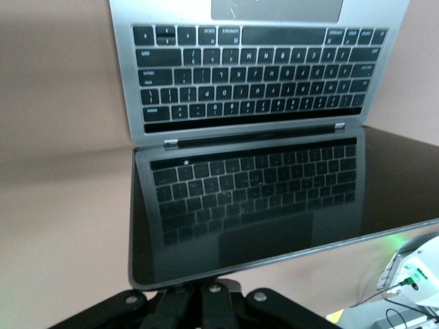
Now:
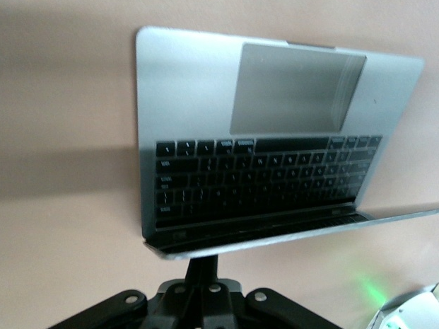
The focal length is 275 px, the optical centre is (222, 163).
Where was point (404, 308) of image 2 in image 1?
[423, 249]
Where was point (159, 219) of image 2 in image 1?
[147, 122]
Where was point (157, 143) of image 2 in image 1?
[134, 26]
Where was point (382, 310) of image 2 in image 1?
[399, 253]
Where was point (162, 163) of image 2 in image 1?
[142, 53]
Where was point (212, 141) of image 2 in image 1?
[193, 28]
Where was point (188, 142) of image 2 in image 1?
[167, 28]
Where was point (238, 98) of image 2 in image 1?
out of view
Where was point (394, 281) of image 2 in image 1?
hidden
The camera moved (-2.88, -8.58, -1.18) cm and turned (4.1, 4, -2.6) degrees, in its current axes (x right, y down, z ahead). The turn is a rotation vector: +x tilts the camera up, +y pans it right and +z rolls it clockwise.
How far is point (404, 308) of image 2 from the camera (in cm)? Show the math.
In image 1: (423, 249)
Lens distortion: small
Corrected for the turn = (423, 249) rotated by (-4.1, -4, 2.6) degrees = (395, 275)
Shift in y = 275 − 308 = -33 px
Pixels from centre = 275 − 163 = 112 px
Depth = (focal length × move down − pixels from centre × move ahead) / shift = (275 × (-8.58) − 112 × (-1.18)) / (-33) = (-2359.5 − (-132.16)) / (-33) = -2227.34 / (-33) = 67.5 cm
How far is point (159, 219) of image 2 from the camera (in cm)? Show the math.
In image 1: (147, 122)
Lens distortion: small
Corrected for the turn = (147, 122) rotated by (-4.1, -4, 2.6) degrees = (128, 137)
Shift in y = 137 − 219 = -82 px
Pixels from centre = 137 − 163 = -26 px
Depth = (focal length × move down − pixels from centre × move ahead) / shift = (275 × (-8.58) − (-26) × (-1.18)) / (-82) = (-2359.5 − 30.68) / (-82) = -2390.18 / (-82) = 29.1 cm
